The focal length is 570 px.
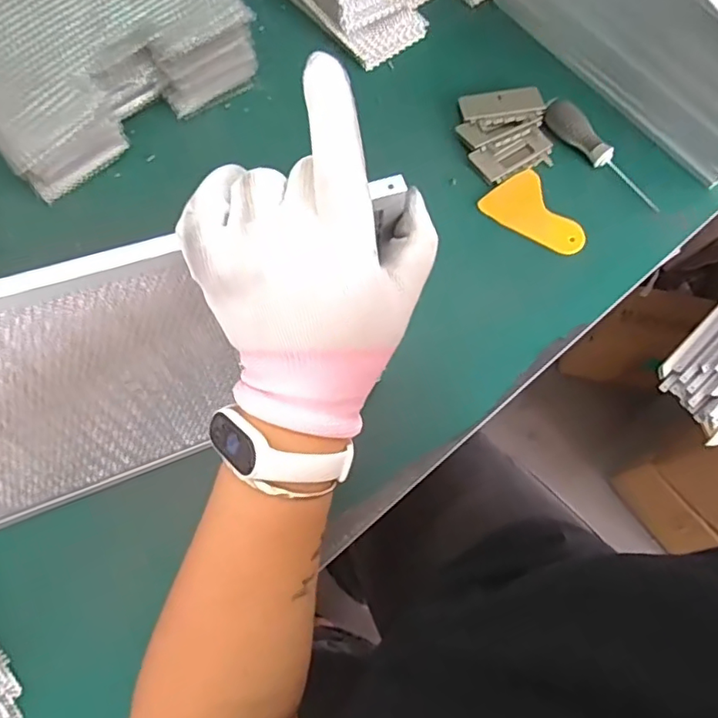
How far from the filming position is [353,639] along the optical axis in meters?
0.970

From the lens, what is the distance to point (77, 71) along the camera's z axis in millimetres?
524

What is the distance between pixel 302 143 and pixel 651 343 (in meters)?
0.841

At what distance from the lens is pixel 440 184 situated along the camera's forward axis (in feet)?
1.932

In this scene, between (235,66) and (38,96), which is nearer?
(38,96)

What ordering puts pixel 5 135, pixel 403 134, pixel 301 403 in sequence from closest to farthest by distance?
1. pixel 301 403
2. pixel 5 135
3. pixel 403 134

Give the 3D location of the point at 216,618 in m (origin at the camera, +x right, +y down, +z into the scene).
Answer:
(-0.075, 0.136, 0.300)

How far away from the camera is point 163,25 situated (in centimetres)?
53.4

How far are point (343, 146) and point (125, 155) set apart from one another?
1.450ft

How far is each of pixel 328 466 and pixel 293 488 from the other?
0.85 inches

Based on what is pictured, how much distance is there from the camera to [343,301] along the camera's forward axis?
262 millimetres

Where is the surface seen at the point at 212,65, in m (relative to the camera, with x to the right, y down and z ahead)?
(-0.149, -0.297, 0.581)

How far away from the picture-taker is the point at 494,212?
57.3cm

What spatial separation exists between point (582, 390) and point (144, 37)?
1.005m

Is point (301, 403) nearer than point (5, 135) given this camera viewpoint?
Yes

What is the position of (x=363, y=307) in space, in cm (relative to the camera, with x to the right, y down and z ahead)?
(0.2, -2.4, 26.7)

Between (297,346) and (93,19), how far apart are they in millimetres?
476

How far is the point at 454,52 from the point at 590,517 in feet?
3.280

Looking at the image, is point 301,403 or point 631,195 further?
point 631,195

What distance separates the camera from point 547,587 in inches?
11.85

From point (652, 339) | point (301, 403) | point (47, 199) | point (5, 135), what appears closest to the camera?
point (301, 403)

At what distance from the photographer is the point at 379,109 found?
62.4 centimetres

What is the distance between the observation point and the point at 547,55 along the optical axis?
667 mm
